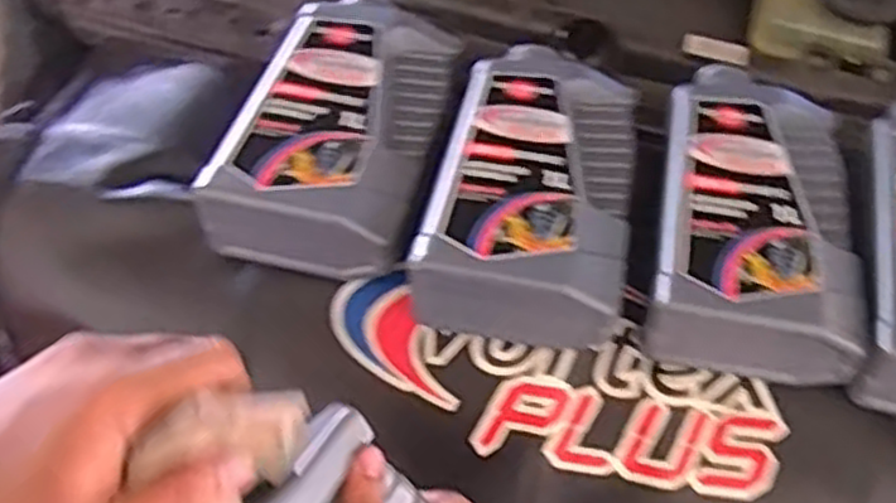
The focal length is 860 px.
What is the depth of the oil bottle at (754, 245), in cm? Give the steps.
Edges: (742, 71), (742, 376)
True span ≈ 19.2 cm
Span in the image = 376 - 71 = 305 px
Depth = focal length × true span / span in the image = 860 × 19.2 / 305 = 54.1 cm
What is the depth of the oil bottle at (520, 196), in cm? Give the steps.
Edges: (520, 45), (522, 344)
True span ≈ 18.9 cm
Span in the image = √((522 - 520)² + (344 - 45)²) = 299 px
Depth = focal length × true span / span in the image = 860 × 18.9 / 299 = 54.4 cm
